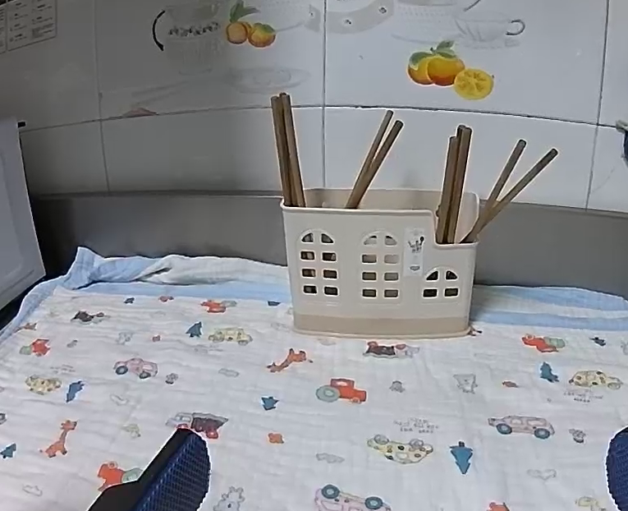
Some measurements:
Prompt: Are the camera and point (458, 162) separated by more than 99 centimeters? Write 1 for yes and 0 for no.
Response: 0

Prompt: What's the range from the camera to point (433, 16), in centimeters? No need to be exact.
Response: 53 centimeters

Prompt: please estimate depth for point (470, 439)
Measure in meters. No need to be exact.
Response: 0.37 meters

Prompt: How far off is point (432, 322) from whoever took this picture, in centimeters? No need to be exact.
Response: 52 centimeters

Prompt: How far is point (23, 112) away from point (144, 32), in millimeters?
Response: 263 millimeters

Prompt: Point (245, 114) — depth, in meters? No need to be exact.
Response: 0.63 meters

